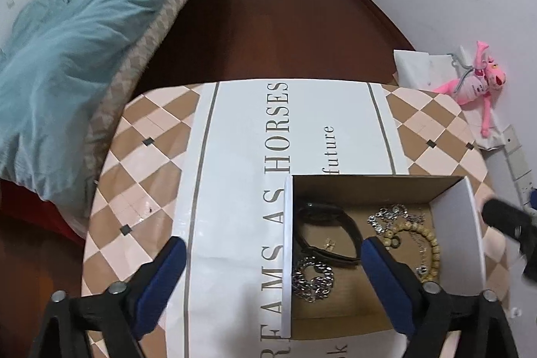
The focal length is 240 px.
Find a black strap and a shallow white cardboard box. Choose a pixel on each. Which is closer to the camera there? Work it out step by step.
Black strap: pixel (314, 213), depth: about 21.3 cm
Shallow white cardboard box: pixel (453, 208), depth: about 18.5 cm
Compare the depths: 18.5 < 21.3
Closer to the camera: shallow white cardboard box
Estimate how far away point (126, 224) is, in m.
0.229
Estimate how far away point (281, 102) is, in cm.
30.0
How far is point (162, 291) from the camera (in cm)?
7.6
